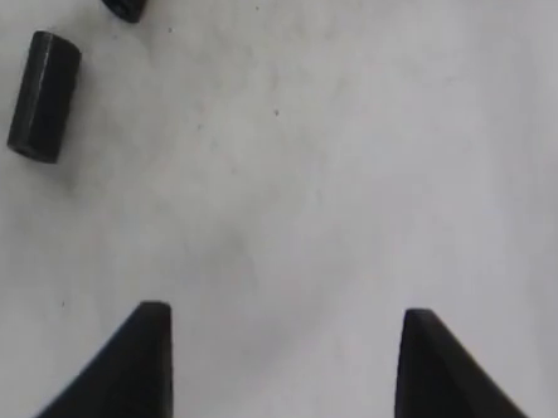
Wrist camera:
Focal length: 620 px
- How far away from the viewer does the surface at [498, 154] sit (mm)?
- 298 mm.
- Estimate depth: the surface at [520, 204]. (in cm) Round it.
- 30 cm.
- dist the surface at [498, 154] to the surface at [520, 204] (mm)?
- 27 mm.
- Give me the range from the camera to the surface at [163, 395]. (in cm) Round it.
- 11 cm.
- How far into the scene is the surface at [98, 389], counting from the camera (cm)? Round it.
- 9 cm.
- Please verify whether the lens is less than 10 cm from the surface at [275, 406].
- No.
